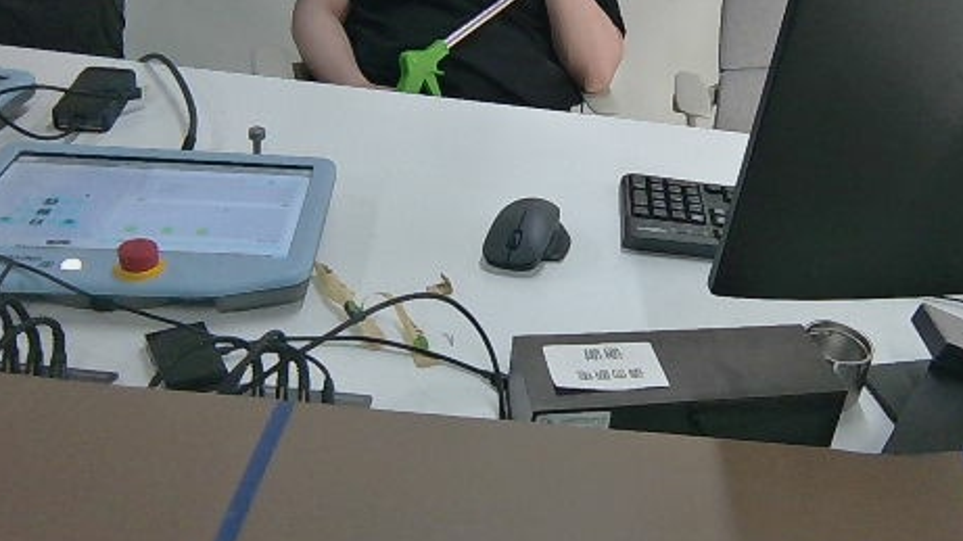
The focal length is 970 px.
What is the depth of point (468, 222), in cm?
93.4
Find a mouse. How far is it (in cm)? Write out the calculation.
Location: (527, 234)
Opposite edges: (487, 234), (567, 234)
Apparent size = 567 - 487 = 80 px
Physical size ~ 7.4 cm
Distance from the camera = focal length * physical size / apparent size = 970 * 7.4 / 80 = 89.7 cm
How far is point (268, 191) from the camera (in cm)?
87.9
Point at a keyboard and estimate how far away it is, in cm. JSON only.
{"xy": [667, 216], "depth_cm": 96.6}
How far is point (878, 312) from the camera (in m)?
0.895
